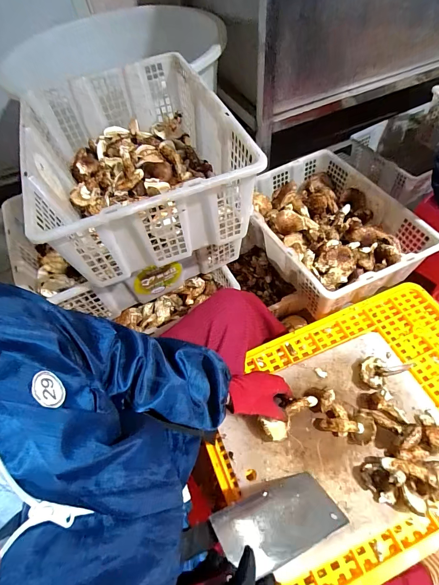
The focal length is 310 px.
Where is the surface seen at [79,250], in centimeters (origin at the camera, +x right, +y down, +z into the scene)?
(-20.9, -6.2, 45.8)

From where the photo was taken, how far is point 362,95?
1.024 meters

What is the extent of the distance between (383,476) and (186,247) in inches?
19.20

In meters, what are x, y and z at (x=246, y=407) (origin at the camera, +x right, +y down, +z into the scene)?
(0.043, 0.185, 0.494)

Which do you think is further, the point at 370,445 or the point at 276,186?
the point at 276,186

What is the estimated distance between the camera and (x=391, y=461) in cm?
49.8

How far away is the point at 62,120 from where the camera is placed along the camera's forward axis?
0.720 metres

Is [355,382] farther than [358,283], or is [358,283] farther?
[358,283]

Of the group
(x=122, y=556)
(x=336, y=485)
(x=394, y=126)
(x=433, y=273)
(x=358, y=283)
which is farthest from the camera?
(x=394, y=126)

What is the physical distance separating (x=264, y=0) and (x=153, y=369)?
0.953 metres

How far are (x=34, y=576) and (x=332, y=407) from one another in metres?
0.486

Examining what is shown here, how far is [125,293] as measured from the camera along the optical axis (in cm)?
67.3

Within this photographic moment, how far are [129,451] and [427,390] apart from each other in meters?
0.579

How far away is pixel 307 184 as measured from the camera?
1.015m

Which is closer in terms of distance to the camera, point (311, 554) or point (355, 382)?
point (311, 554)

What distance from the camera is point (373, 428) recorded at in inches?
20.28

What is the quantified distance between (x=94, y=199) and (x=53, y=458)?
52.0 cm

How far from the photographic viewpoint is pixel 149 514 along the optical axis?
275 millimetres

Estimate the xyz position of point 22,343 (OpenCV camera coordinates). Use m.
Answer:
(-0.152, 0.039, 0.238)

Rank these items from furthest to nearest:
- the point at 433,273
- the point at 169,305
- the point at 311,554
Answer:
1. the point at 433,273
2. the point at 169,305
3. the point at 311,554

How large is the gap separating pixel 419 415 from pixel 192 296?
53.3 centimetres

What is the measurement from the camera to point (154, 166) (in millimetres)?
664

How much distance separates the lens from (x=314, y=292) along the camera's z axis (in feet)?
2.531
